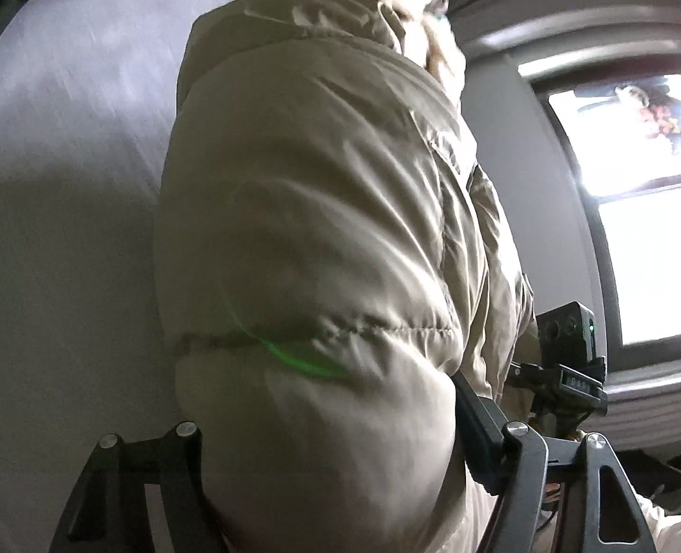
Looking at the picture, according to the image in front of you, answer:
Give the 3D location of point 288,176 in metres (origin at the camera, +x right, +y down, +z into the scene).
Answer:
(-0.014, -0.027, 0.076)

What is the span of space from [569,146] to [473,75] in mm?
537

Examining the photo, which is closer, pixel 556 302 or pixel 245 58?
pixel 245 58

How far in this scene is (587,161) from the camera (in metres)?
0.753

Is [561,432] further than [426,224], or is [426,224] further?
[561,432]

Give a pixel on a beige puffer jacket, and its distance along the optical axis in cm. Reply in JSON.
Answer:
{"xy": [312, 216], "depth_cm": 7.4}

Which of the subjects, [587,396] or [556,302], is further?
[556,302]

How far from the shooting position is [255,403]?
2.43 inches

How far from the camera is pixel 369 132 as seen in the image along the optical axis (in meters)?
0.088

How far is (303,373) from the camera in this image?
6.5 cm

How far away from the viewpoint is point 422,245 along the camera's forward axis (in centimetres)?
9.3

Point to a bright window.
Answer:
(657, 216)

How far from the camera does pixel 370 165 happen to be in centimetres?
8.5

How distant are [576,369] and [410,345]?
21.4 cm

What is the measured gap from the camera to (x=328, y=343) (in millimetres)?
68

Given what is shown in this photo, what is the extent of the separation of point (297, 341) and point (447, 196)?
0.079 m

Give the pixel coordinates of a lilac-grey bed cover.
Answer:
[66, 158]

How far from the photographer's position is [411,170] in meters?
0.096

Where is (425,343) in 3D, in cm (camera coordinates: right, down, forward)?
(2.5, 2.0, 8.2)
